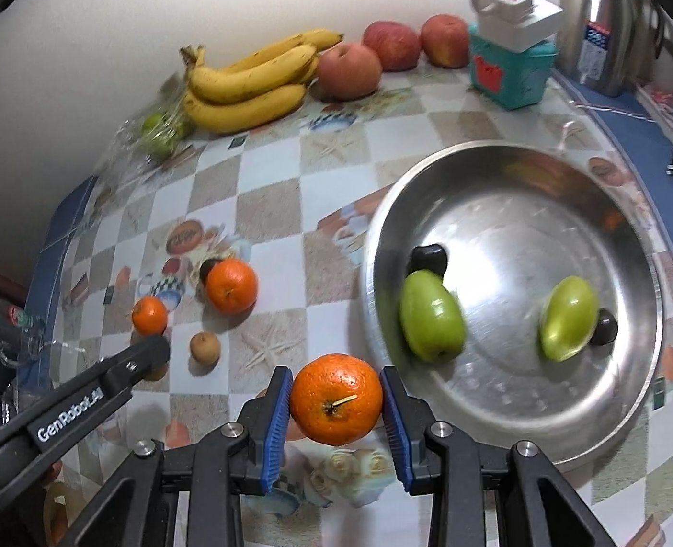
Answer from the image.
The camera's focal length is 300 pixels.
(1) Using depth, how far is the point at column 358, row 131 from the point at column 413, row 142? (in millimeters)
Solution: A straight line from the point at column 358, row 131 to the point at column 413, row 142 would be 57 mm long.
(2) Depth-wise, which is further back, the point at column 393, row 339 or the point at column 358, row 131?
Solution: Looking at the point at column 393, row 339 and the point at column 358, row 131, the one further back is the point at column 358, row 131.
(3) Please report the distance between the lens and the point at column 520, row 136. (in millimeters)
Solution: Measured from the camera, the point at column 520, row 136 is 228 mm away.
